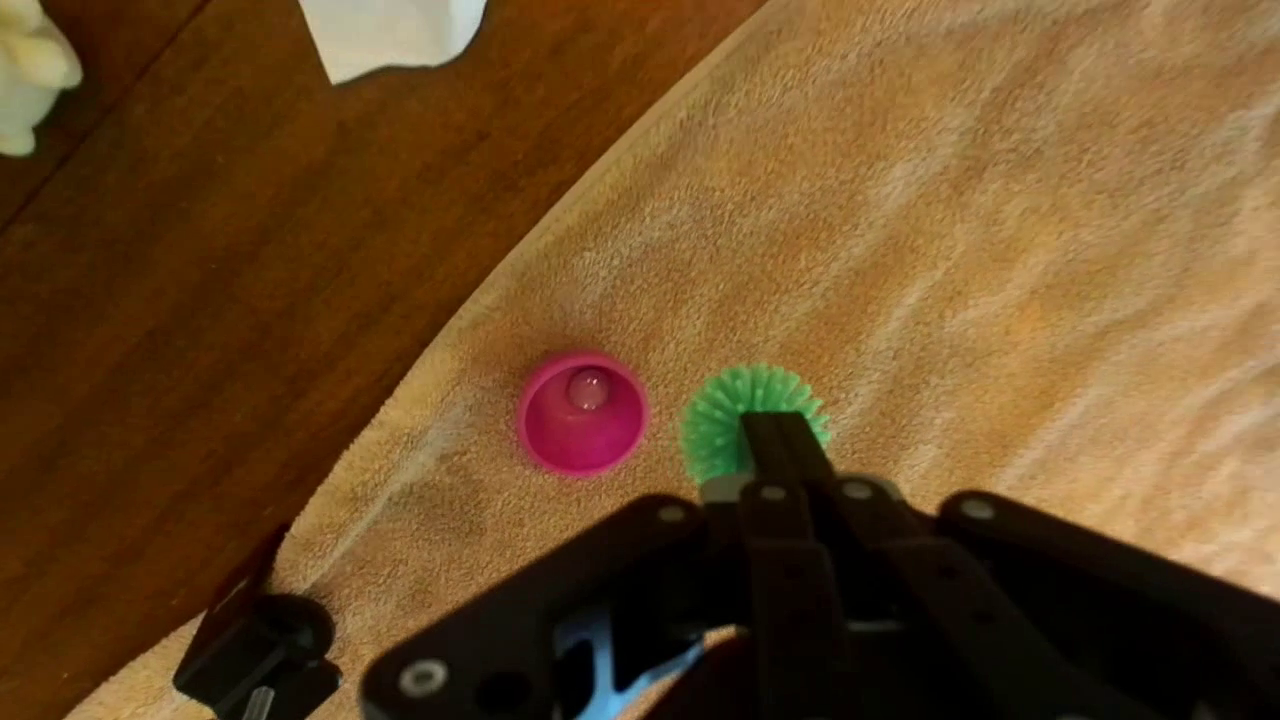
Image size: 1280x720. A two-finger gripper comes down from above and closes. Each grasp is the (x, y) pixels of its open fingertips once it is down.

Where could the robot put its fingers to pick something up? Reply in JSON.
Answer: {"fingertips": [[494, 411], [660, 375]]}

